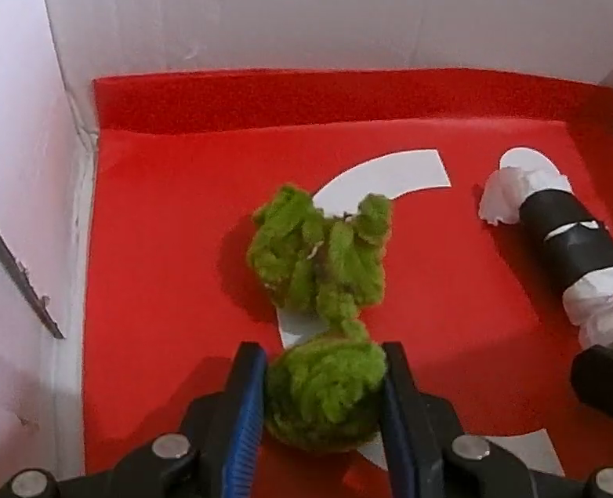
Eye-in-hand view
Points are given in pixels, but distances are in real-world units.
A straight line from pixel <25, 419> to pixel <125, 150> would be 10.8 centimeters long.
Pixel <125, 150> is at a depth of 17.1 centimeters.
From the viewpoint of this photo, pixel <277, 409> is 11.3 centimeters away.
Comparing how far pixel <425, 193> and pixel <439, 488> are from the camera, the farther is pixel <425, 193>.
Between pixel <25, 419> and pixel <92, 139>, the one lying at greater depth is pixel <92, 139>.
